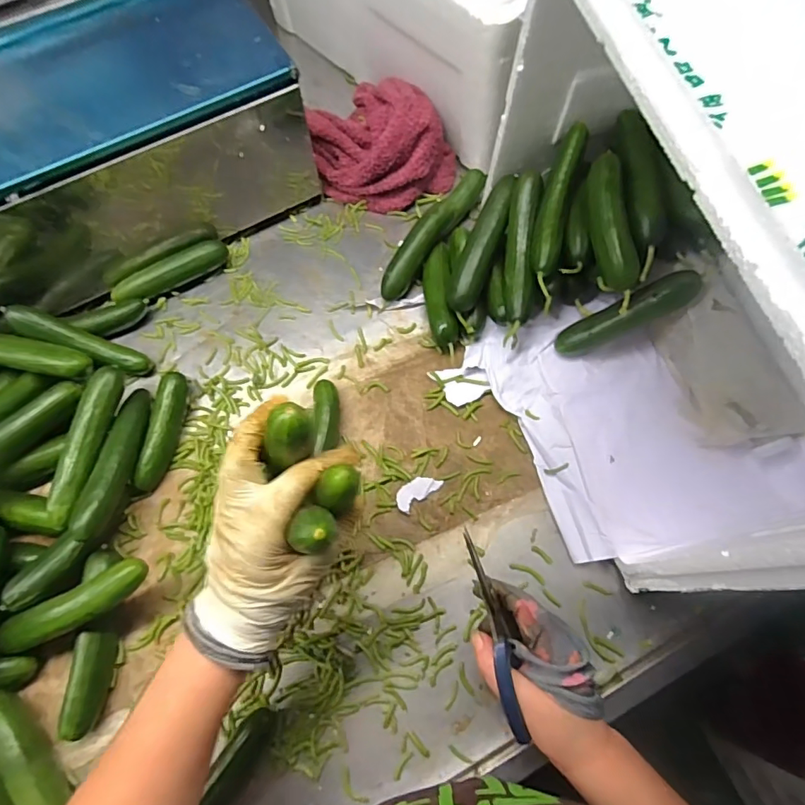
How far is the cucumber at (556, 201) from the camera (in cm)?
46.8
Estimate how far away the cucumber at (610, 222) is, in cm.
44.1
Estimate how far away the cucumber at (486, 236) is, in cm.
50.7
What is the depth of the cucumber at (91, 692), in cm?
40.5
